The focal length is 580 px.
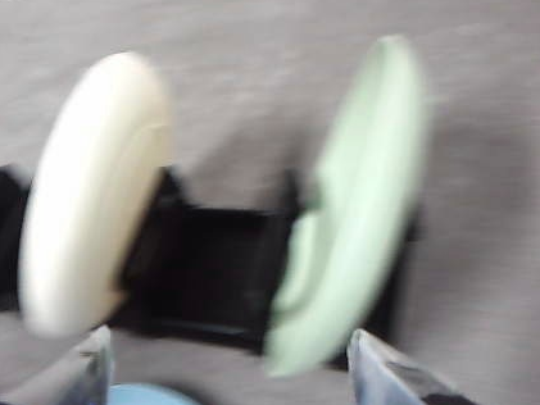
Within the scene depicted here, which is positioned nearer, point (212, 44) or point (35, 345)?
point (35, 345)

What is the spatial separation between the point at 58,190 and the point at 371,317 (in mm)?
200

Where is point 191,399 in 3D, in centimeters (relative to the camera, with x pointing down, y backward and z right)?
(13.6, -39.0, -5.4)

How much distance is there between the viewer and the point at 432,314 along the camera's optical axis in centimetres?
37.7

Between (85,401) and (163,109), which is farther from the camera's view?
(163,109)

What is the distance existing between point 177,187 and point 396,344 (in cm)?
19.9

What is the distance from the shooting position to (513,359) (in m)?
0.345

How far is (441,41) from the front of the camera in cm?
52.7

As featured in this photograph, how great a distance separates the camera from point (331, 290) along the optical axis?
0.806 ft

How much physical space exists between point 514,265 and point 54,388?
34.4cm

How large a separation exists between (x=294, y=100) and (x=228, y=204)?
4.86 inches

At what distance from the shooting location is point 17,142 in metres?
0.639

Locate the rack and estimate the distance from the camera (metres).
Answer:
(209,269), 0.448 metres

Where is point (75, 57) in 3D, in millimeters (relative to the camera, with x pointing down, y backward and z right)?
(-179, -709, -239)

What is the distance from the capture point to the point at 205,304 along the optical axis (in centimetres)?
42.8

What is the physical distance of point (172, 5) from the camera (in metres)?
0.712

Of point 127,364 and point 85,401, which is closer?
point 85,401

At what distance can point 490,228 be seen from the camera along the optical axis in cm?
40.2
